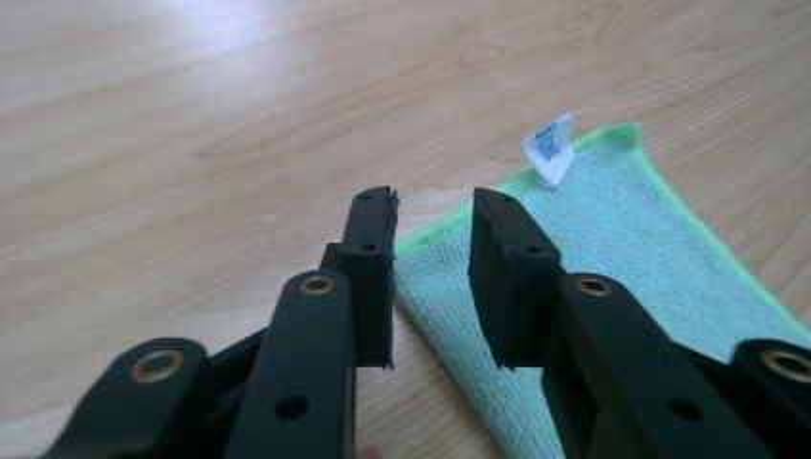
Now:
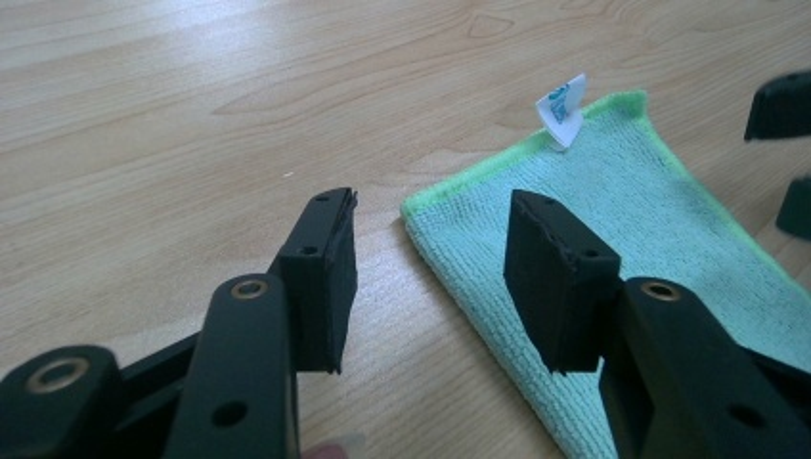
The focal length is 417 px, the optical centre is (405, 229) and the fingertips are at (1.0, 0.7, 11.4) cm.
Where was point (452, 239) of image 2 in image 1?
[434, 289]
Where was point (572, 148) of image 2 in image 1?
[563, 184]
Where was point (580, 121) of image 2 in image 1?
[571, 156]
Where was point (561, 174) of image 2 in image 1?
[550, 214]
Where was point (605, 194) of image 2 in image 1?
[597, 232]
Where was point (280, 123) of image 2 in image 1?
[262, 164]
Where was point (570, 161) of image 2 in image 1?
[560, 199]
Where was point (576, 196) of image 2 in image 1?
[566, 237]
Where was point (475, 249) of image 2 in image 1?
[457, 299]
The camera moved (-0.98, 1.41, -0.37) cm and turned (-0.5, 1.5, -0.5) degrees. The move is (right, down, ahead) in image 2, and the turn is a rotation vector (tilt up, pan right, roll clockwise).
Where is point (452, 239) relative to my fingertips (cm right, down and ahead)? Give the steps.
In image 1: (434, 289)
Lens distortion: small
With the camera's turn undone = (434, 289) rotated by (0.5, -1.5, 0.5) degrees = (423, 285)
Parallax in y = 285 - 239 = 46 px
Pixels from centre = 285 - 229 = 56 px
Depth = (focal length × move down - pixels from centre × move ahead) / parallax = (417 × 1.41 - 56 × (-0.37)) / 46 = (587.97 - (-20.72)) / 46 = 608.69 / 46 = 13.2 cm
Right of the camera = (x - centre x) × depth / focal length = (452 - 405) × 13.2 / 417 = 1.5 cm
Down from the camera = (y - centre y) × depth / focal length = (239 - 229) × 13.2 / 417 = 0.3 cm
From the fingertips = (right, down, depth) - fingertips = (1.5, 0.3, 13.2) - (1.0, 0.7, 11.4) = (0.5, -0.4, 1.8) cm
Would closing now pinch that exact spot? no
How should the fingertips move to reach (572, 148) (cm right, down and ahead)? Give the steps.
In image 1: (563, 184)
Lens distortion: small
With the camera's turn undone = (563, 184) rotated by (0.5, -1.5, 0.5) degrees = (551, 182)
Parallax in y = 182 - 148 = 34 px
Pixels from centre = 182 - 229 = -47 px
Depth = (focal length × move down - pixels from centre × move ahead) / parallax = (417 × 1.41 - (-47) × (-0.37)) / 34 = (587.97 - 17.39) / 34 = 570.58 / 34 = 16.8 cm
Right of the camera = (x - centre x) × depth / focal length = (572 - 405) × 16.8 / 417 = 6.7 cm
Down from the camera = (y - centre y) × depth / focal length = (148 - 229) × 16.8 / 417 = -3.3 cm
From the fingertips = (right, down, depth) - fingertips = (6.7, -3.3, 16.8) - (1.0, 0.7, 11.4) = (5.7, -4.0, 5.4) cm
Would closing now pinch that exact spot? no
